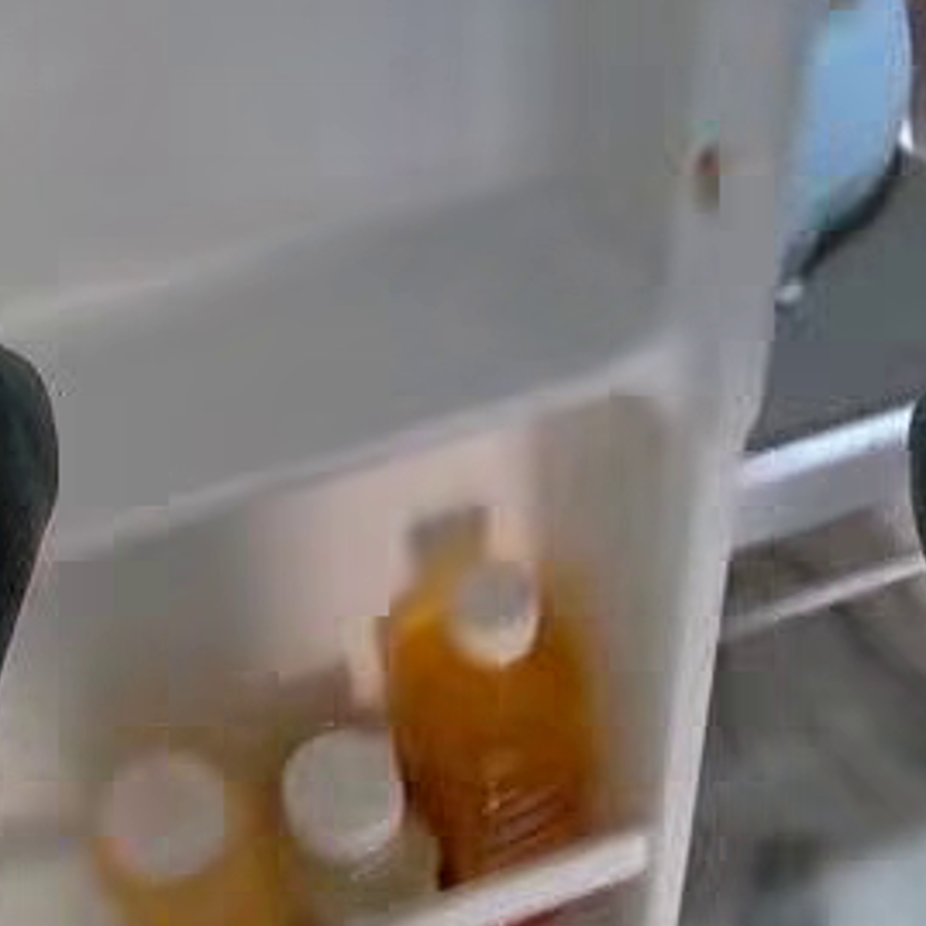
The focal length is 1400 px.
If this photo were flipped vertically, which side of the white cap @ (339, 779) would the bottle @ (483, 683) appear on, right or left?
right
If I crop a thin strip at a time from the right side, which of the white cap @ (339, 779) or the bottle @ (483, 683) stays in the picture longer?
the white cap
